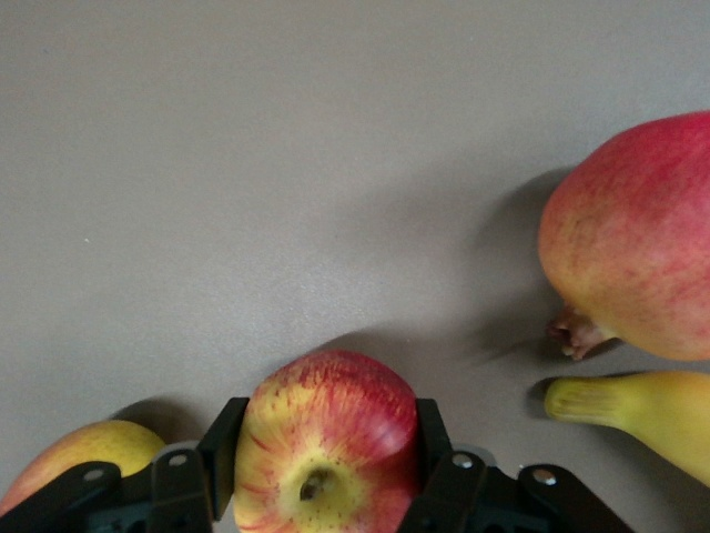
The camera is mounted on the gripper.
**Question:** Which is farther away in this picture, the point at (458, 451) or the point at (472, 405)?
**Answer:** point at (472, 405)

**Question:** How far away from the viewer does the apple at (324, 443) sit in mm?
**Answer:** 129

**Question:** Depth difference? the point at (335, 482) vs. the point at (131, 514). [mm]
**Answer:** 28

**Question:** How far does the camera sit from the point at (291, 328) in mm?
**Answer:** 196

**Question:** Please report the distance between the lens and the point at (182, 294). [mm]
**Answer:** 203

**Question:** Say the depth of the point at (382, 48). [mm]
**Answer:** 189

